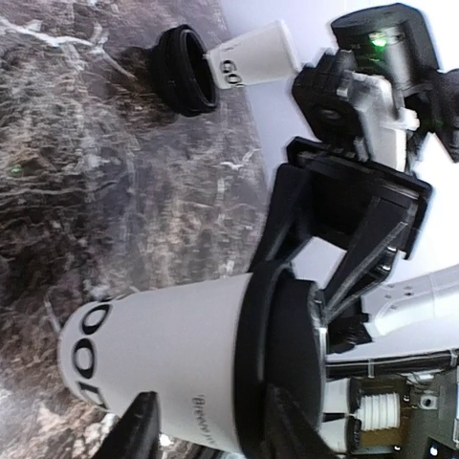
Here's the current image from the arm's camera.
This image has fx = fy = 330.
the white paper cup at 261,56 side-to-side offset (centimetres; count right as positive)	6.9
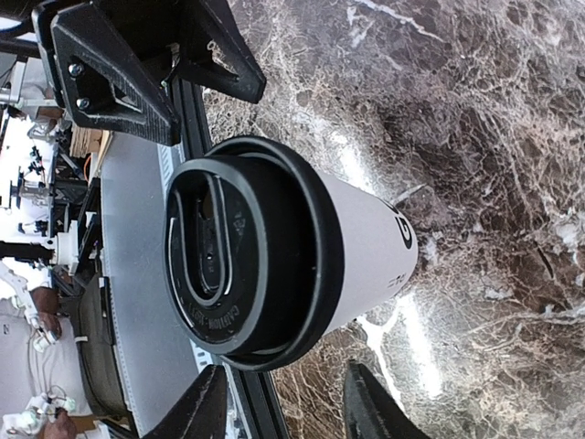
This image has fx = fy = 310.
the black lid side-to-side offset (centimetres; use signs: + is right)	-0.9
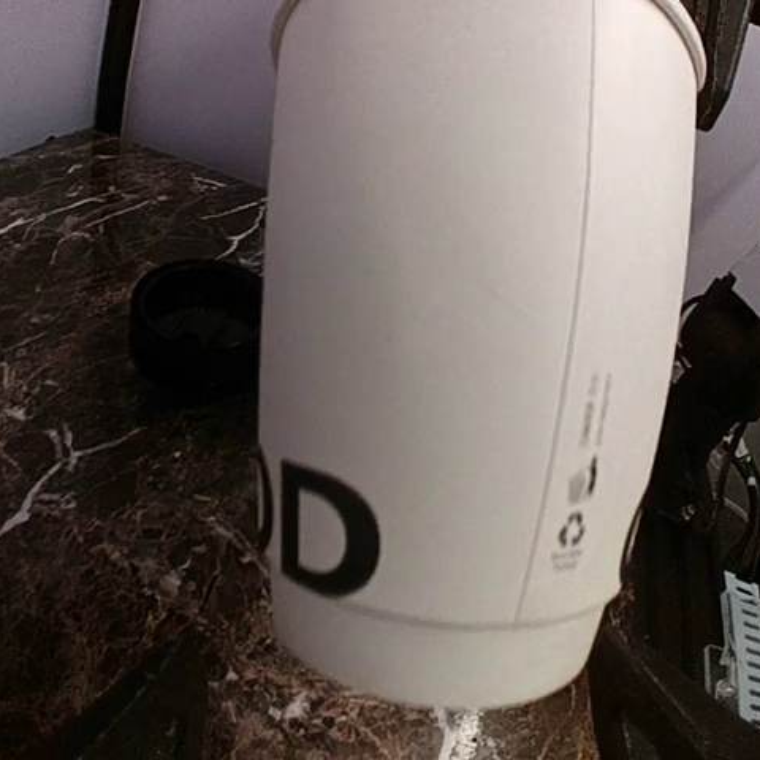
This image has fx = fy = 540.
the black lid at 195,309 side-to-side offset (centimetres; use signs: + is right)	-12.5
